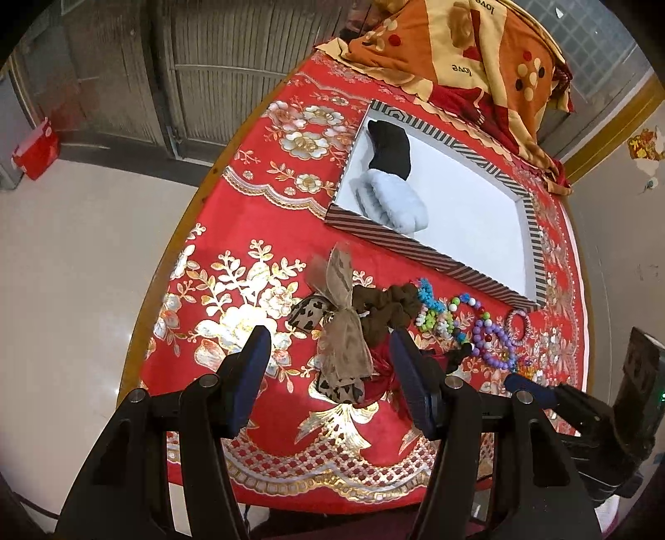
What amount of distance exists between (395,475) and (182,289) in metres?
0.27

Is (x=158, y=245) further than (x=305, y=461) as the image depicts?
Yes

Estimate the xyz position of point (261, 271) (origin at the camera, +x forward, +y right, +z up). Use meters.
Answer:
(0.231, -0.062, 0.000)

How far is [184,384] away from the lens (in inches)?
7.07

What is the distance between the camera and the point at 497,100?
41.9cm

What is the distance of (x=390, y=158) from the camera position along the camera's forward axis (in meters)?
0.28

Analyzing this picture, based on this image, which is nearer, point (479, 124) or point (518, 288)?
point (518, 288)

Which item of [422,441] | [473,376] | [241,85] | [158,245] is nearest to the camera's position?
[422,441]

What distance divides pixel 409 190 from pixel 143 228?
1242 millimetres

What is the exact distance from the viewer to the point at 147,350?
172 mm

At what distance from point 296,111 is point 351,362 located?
333 millimetres

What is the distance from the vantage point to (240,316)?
8.39 inches

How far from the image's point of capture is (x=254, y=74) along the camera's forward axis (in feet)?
2.29

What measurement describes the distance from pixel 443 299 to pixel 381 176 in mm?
151

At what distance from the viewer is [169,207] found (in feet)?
3.48

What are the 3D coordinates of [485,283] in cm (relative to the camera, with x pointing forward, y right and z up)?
(26.1, 18.3, -1.4)

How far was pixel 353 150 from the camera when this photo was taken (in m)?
0.29
